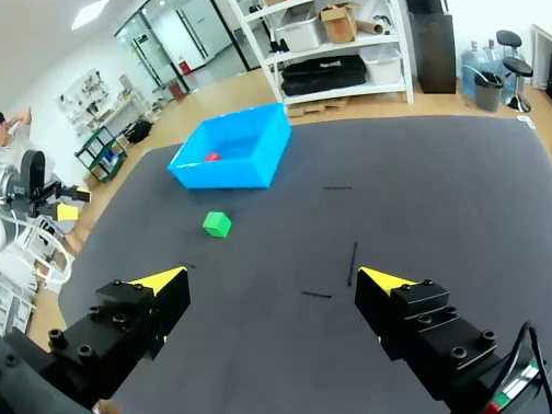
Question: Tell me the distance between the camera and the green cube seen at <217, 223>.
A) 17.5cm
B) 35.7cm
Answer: B) 35.7cm

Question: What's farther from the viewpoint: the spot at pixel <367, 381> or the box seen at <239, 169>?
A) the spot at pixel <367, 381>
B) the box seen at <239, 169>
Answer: B) the box seen at <239, 169>

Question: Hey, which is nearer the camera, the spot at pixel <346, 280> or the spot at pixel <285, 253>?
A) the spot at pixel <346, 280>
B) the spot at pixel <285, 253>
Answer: A) the spot at pixel <346, 280>

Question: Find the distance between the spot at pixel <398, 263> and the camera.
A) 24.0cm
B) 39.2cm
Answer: A) 24.0cm

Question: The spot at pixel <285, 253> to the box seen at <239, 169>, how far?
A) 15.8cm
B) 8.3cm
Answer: A) 15.8cm

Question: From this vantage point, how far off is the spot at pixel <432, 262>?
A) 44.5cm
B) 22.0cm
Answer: B) 22.0cm

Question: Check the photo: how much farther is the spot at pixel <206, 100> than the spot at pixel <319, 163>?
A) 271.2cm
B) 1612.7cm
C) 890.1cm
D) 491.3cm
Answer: A) 271.2cm

